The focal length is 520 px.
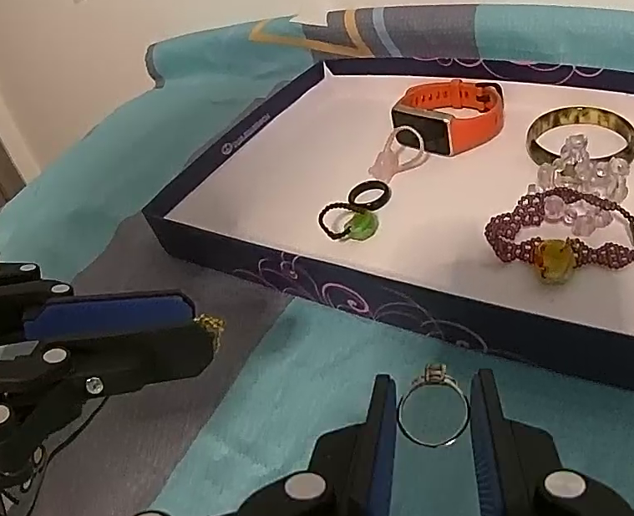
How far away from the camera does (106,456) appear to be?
0.205m

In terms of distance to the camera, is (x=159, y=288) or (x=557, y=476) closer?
(x=557, y=476)

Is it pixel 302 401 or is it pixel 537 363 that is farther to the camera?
pixel 302 401

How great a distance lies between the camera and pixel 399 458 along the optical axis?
163mm

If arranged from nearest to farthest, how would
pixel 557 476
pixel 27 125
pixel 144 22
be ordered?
pixel 557 476 < pixel 144 22 < pixel 27 125

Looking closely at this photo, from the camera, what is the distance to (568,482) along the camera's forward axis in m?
0.071

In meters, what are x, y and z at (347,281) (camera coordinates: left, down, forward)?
(-0.012, 0.009, 0.199)

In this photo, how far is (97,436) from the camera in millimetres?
215

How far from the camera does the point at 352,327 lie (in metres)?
0.213

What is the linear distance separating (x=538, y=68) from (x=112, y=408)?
0.299m

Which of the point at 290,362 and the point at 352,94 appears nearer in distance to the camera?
the point at 290,362

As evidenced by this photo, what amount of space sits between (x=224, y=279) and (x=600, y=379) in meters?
0.185

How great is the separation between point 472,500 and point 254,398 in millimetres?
97

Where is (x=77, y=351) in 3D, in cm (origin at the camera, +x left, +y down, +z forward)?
(7.0, 2.6, 13.5)

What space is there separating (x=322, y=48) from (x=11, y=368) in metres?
0.406

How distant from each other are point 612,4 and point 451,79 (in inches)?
5.24

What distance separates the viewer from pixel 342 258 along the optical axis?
24.3 cm

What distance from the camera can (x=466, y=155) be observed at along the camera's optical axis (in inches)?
10.66

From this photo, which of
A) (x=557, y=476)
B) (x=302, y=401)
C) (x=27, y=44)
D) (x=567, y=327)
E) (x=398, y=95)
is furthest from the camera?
(x=27, y=44)

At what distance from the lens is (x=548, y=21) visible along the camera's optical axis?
1.012ft

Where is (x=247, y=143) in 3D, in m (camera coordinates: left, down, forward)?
(0.047, -0.074, 0.330)

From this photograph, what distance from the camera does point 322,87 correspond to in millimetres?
371

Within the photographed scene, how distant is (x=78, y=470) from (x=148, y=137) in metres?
0.326
